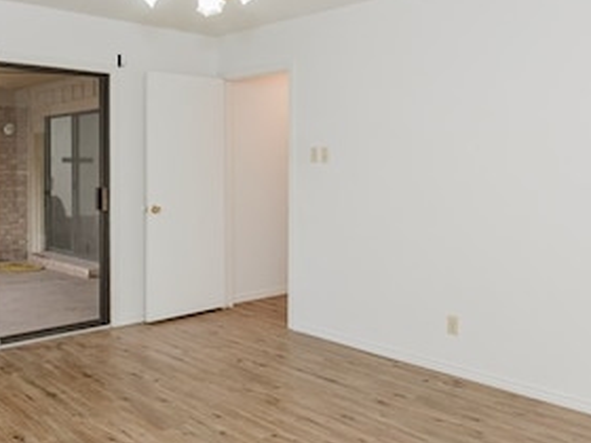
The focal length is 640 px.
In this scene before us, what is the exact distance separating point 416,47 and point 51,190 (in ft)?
19.2

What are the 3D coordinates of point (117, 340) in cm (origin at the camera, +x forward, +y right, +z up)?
(485, -138, -91)

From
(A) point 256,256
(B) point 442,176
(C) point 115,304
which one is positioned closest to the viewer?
(B) point 442,176

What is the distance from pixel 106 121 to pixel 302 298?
217 cm

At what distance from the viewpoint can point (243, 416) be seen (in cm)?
344

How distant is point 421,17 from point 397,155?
92 centimetres

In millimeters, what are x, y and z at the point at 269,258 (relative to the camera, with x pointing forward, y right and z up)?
(6539, -289, -370)

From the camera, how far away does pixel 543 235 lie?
3.81m

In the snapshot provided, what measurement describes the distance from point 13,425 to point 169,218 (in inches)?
96.2

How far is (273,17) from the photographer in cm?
510

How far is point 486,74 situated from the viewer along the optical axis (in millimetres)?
4006

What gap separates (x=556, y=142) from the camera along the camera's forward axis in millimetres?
3731

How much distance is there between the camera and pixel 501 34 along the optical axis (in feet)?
12.9

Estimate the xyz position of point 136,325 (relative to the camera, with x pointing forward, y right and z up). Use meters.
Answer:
(5.27, -1.34, -0.87)

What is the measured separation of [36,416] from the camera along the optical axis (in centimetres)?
335

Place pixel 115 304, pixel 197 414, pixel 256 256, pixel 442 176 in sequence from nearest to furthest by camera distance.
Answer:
pixel 197 414 < pixel 442 176 < pixel 115 304 < pixel 256 256

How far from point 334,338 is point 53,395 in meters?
2.14

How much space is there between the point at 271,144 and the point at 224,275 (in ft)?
4.84

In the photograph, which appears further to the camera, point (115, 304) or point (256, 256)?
point (256, 256)

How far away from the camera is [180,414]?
11.3ft

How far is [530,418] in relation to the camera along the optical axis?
140 inches

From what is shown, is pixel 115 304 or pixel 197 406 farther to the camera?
pixel 115 304

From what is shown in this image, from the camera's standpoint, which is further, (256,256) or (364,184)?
(256,256)
